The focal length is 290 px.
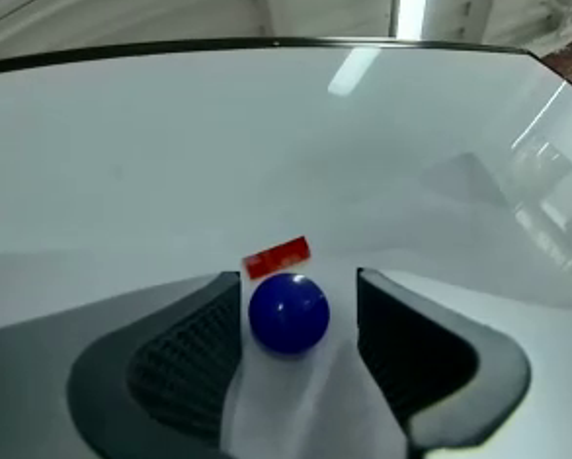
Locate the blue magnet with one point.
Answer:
(287, 315)

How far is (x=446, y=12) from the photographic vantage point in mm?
1658

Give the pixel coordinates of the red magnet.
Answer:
[276,258]

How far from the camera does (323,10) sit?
1327 millimetres

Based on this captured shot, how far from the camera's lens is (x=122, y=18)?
3.298 feet

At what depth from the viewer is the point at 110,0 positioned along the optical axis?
913 mm
